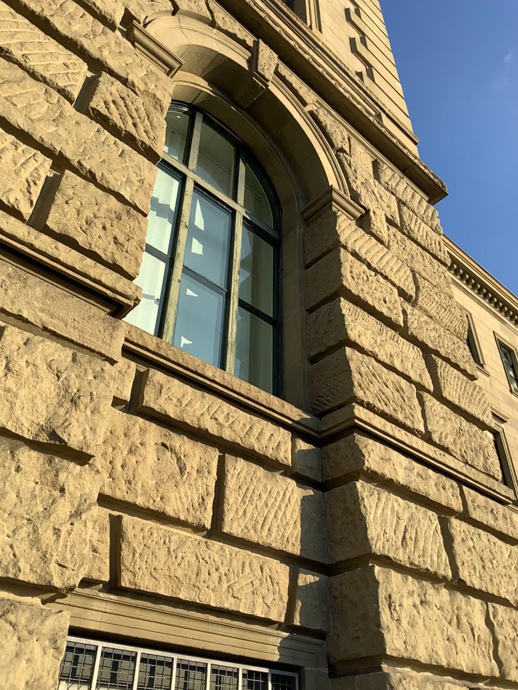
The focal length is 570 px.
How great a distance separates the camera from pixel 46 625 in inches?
72.7

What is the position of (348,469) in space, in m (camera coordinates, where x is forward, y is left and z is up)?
(3.56, -0.56, -0.81)

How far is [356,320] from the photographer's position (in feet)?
14.3

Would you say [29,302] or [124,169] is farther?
[124,169]

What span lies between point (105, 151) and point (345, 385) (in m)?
2.08

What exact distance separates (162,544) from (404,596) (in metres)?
1.43

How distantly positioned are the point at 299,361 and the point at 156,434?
1.65 metres

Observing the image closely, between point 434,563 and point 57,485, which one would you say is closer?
point 57,485

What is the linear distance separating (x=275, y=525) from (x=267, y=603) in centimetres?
42

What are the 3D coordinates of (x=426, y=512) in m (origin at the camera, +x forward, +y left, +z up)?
(3.77, -1.11, -1.14)

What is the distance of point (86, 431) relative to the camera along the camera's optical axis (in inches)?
89.4

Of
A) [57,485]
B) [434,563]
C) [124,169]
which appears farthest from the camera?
[434,563]

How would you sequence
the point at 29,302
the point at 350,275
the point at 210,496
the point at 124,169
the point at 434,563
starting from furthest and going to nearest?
the point at 350,275 → the point at 434,563 → the point at 124,169 → the point at 210,496 → the point at 29,302

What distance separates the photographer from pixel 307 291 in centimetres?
467

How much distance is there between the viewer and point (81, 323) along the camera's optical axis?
2.59m

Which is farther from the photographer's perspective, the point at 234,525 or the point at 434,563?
the point at 434,563

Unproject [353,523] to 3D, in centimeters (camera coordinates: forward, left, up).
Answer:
(335, -56, -108)

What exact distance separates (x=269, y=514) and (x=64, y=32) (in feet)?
10.2

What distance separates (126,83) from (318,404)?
246cm

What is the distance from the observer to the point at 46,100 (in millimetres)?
3049

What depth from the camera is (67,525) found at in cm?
206

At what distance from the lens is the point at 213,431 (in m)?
3.23

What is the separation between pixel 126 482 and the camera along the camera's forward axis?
2.73 metres
